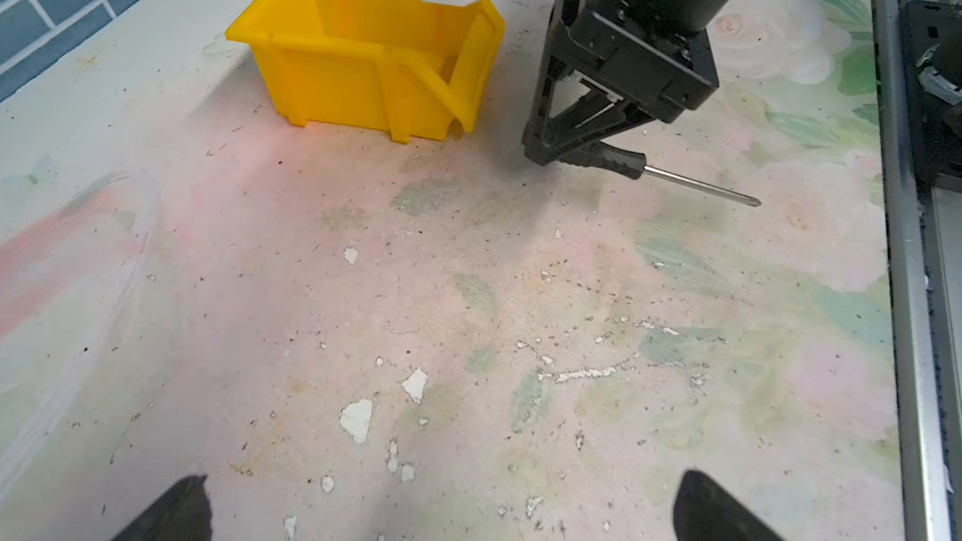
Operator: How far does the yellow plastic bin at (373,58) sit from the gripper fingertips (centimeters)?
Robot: 25.3 centimeters
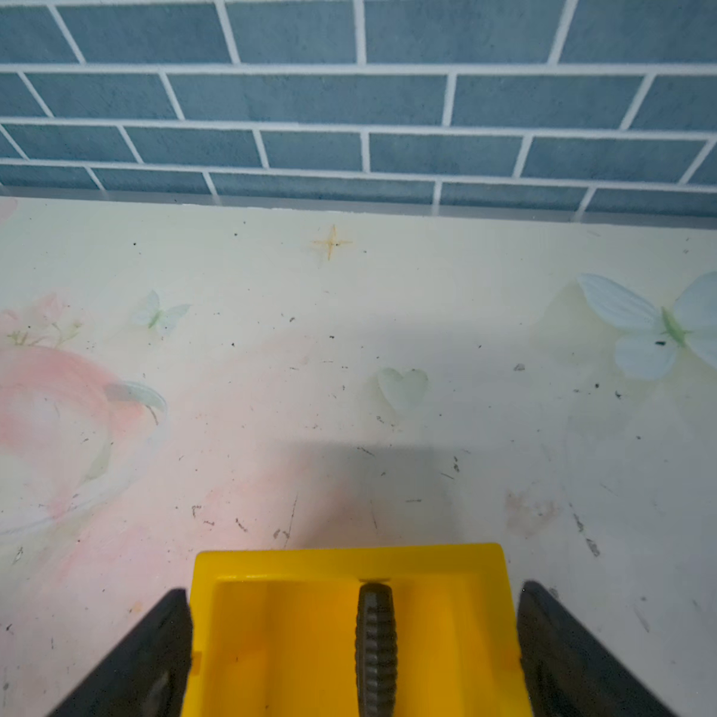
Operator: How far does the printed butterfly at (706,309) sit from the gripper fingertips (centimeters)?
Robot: 32.3 centimeters
